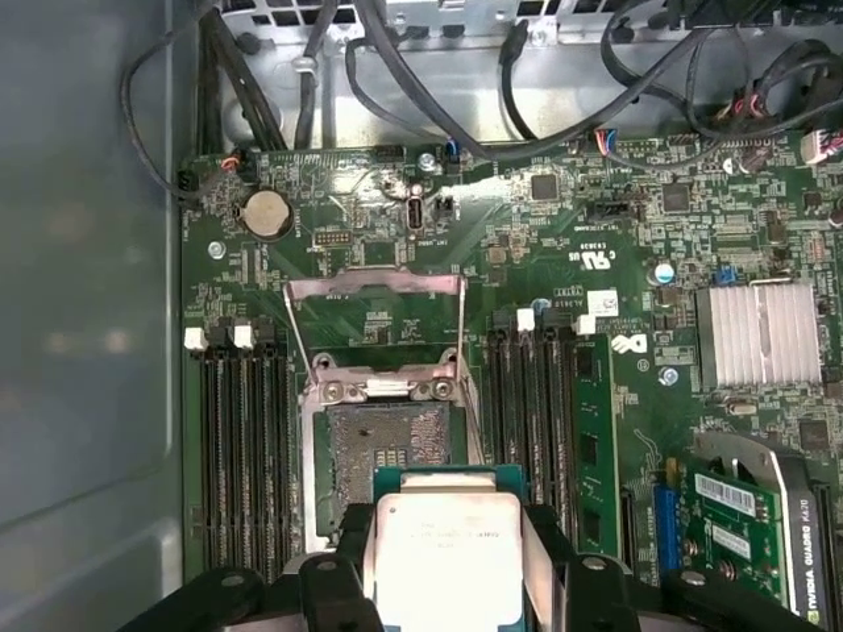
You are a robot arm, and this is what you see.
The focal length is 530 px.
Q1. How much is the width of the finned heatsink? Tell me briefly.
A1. Approximately 4.6cm.

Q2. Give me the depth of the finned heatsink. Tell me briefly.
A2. Looks like 21.5cm.

